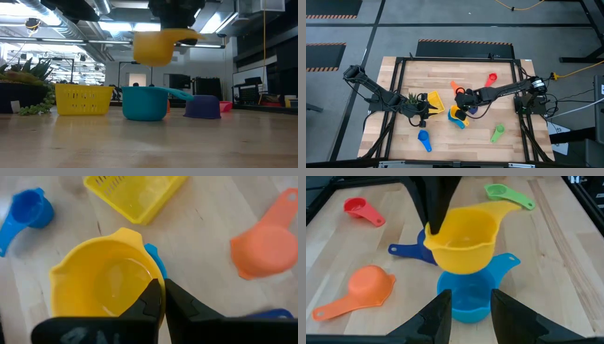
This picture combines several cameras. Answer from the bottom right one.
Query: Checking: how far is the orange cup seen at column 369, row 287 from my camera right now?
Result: Approximately 311mm.
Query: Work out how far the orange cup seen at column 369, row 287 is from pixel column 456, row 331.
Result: Approximately 157mm.
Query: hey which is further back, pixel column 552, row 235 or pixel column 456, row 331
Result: Pixel column 552, row 235.
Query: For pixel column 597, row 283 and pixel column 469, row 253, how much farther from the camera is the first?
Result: Approximately 116mm.
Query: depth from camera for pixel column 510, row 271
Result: Approximately 343mm.
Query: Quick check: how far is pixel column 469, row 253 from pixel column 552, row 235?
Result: Approximately 277mm.
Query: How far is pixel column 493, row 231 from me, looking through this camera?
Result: Approximately 210mm.
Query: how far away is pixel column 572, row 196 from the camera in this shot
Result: Approximately 472mm.
